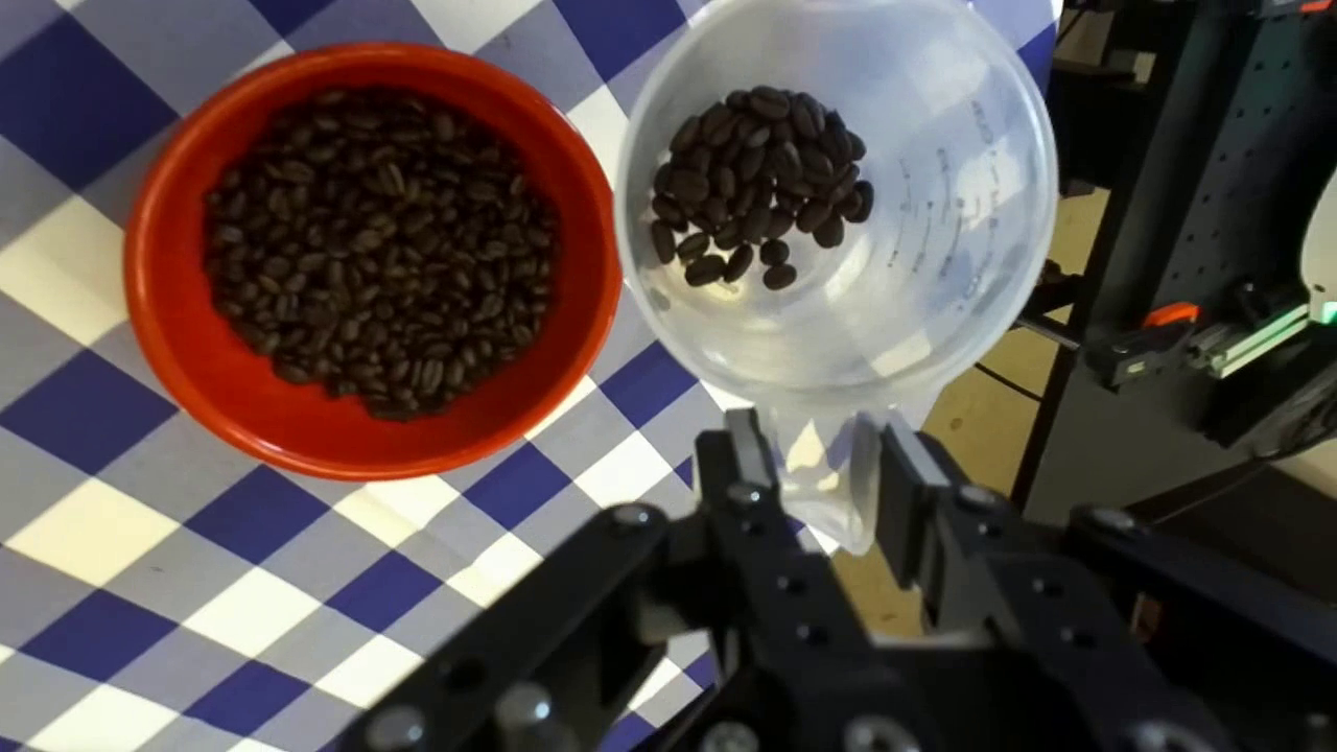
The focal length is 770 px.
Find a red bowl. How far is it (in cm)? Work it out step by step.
Position in the image: (251, 392)
Edges: (342, 45), (399, 478)
Span in the image = √((399 - 342)² + (478 - 45)²) = 437 px
Actual span ≈ 15.2 cm
Distance from the camera = focal length × actual span / span in the image = 770 × 15.2 / 437 = 26.8 cm
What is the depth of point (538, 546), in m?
0.405
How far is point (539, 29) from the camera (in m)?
0.291
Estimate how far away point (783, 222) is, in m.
0.224
